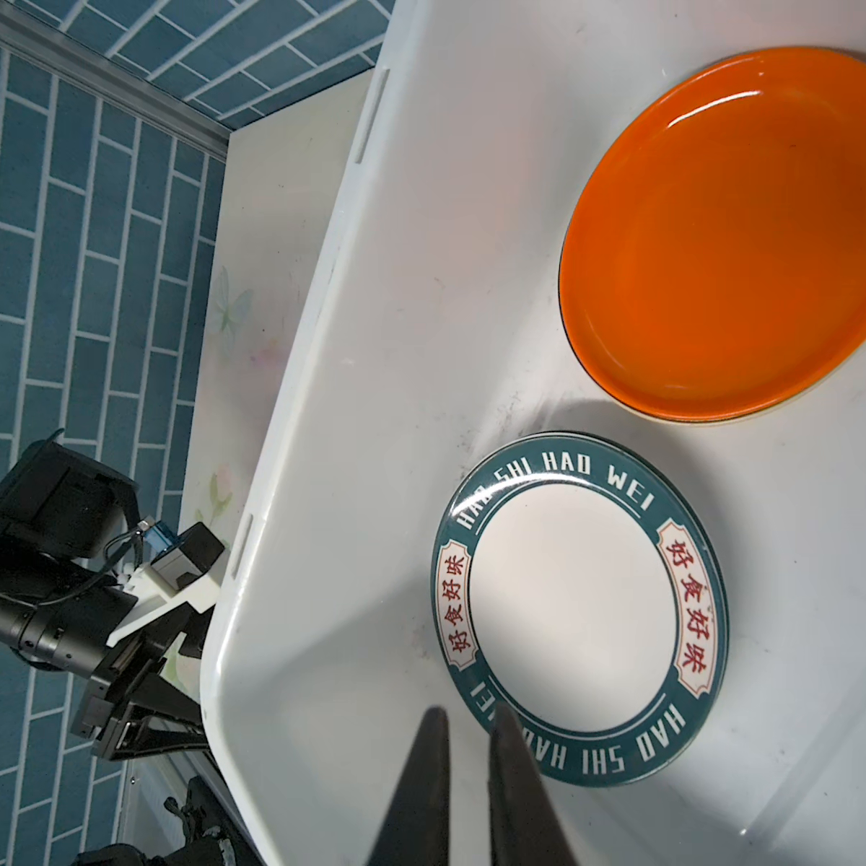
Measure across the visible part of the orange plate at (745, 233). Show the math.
Actual size ~ 14.9 cm
Edge pixels: (633, 121), (858, 347)
Size in pixels = sqrt((858 - 633)**2 + (347 - 121)**2) = 319 px
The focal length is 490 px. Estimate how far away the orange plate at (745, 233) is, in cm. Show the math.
Depth = focal length * actual size / size in pixels = 490 * 14.9 / 319 = 22.9 cm
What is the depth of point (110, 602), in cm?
33.3
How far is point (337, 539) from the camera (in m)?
0.287
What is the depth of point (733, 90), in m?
0.217
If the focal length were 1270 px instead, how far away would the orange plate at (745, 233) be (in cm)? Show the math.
Depth = focal length * actual size / size in pixels = 1270 * 14.9 / 319 = 59.3 cm
